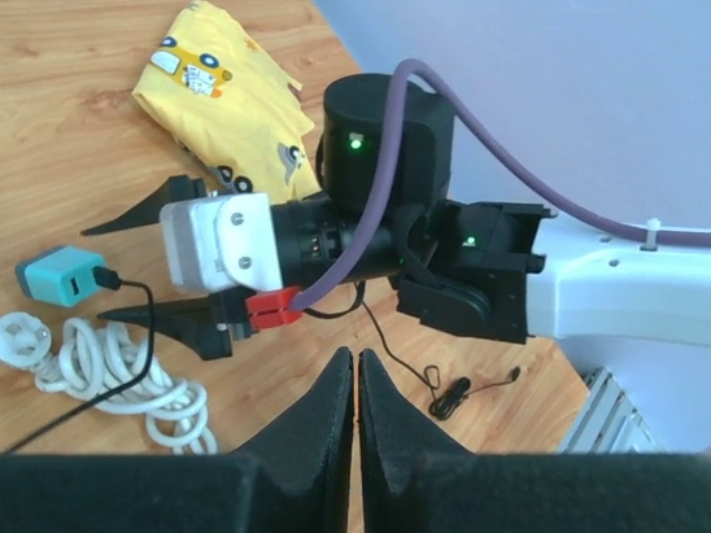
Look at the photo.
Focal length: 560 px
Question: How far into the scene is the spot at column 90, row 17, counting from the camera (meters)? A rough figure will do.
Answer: 0.54 m

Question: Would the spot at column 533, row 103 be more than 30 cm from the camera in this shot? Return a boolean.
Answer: true

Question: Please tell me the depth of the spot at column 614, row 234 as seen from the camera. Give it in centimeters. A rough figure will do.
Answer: 30 cm

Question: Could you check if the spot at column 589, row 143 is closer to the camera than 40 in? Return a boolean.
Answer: true

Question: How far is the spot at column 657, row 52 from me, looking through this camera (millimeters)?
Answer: 599 mm

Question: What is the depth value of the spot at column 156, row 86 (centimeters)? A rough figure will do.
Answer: 50 cm

